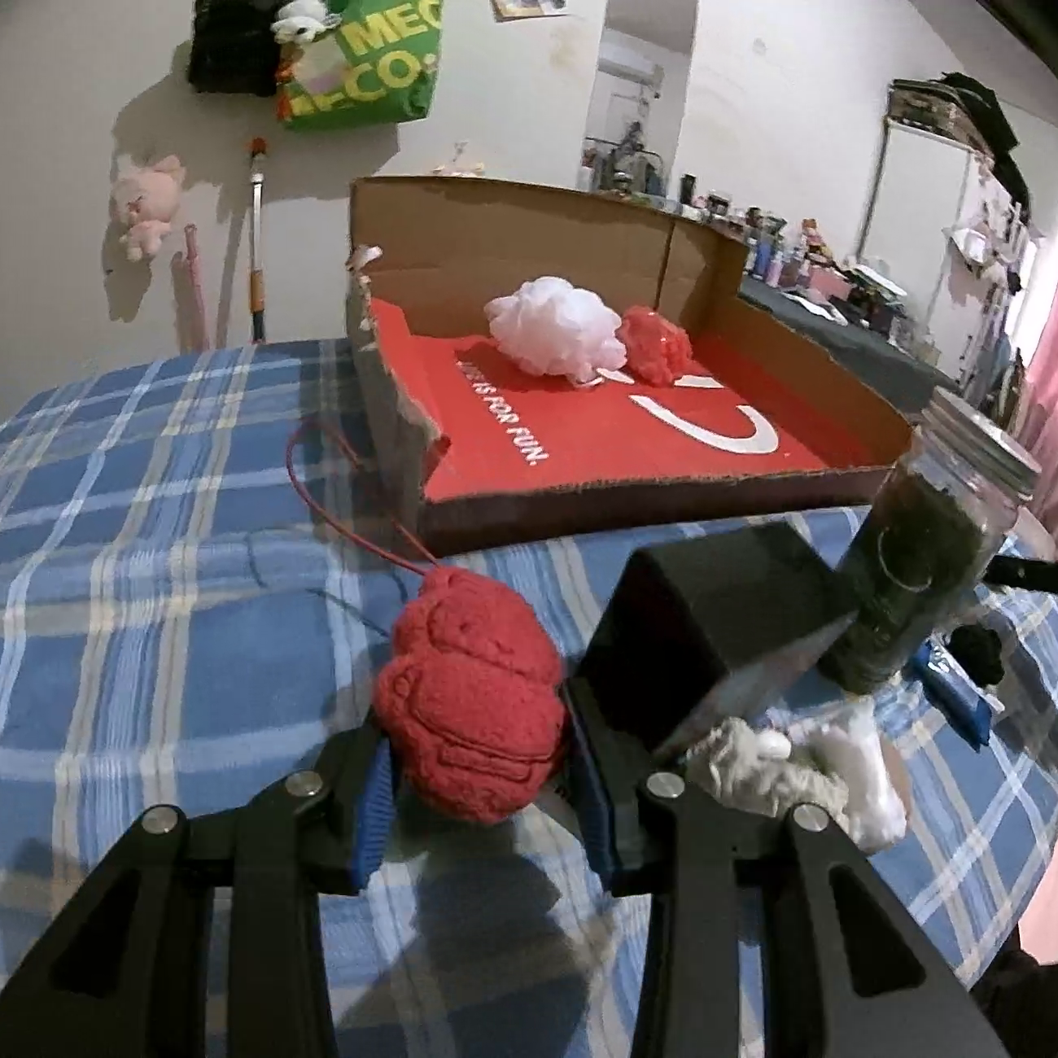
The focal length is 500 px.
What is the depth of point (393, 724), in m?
0.093
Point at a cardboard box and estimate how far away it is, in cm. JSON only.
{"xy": [488, 453], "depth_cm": 25.6}
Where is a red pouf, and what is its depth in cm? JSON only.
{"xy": [465, 703], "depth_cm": 9.1}
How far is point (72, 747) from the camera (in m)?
0.116
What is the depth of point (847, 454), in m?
0.311
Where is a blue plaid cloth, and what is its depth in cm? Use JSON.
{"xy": [117, 618], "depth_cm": 15.6}
